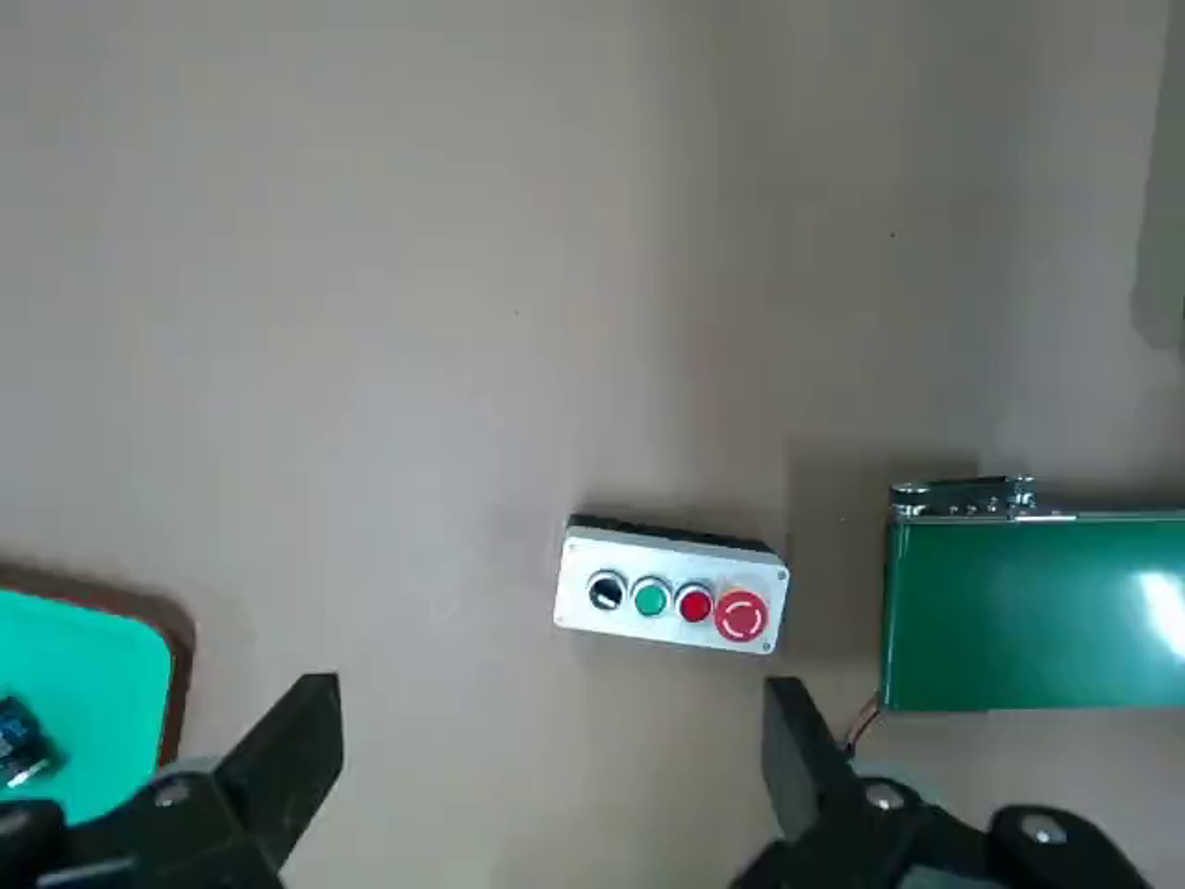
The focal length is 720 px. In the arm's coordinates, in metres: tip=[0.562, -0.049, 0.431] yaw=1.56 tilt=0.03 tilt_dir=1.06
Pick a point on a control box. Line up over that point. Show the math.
Control box: pixel (706, 591)
Going straight down, the gripper lands at: (579, 441)
Gap right in the image ≈ 0.093 m
Gap up in the image ≈ -0.103 m
Image right, in the arm's axes = (cos(yaw), sin(yaw)) = (cos(1.56), sin(1.56)) = (0.011, 1.000)
Image up, in the arm's axes = (-sin(yaw), cos(yaw)) = (-1.000, 0.011)
Move = gap right × image right + gap up × image up = 0.093 × (0.011, 1.000) + (-0.103) × (-1.000, 0.011) = (0.104, 0.092) m
New position = tip + move = (0.562, -0.049) + (0.104, 0.092) = (0.666, 0.043) m
Distance to move = √(0.104² + 0.092²) = 0.139 m
Already lined up (within 0.02 m)? 0.139 ≥ 0.02, so no
